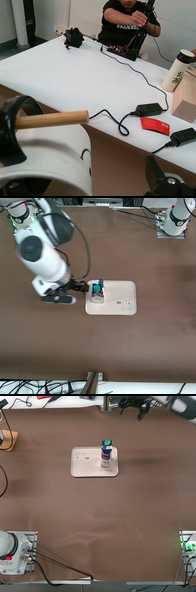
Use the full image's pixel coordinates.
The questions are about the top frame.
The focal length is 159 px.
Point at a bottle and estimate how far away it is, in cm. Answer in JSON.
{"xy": [177, 72], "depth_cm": 76.7}
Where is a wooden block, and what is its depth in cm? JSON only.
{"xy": [187, 98], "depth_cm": 65.6}
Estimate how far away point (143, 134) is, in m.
0.573
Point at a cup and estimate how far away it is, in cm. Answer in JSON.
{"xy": [39, 155], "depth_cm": 12.0}
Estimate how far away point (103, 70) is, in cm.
83.0
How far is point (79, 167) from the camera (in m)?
0.131
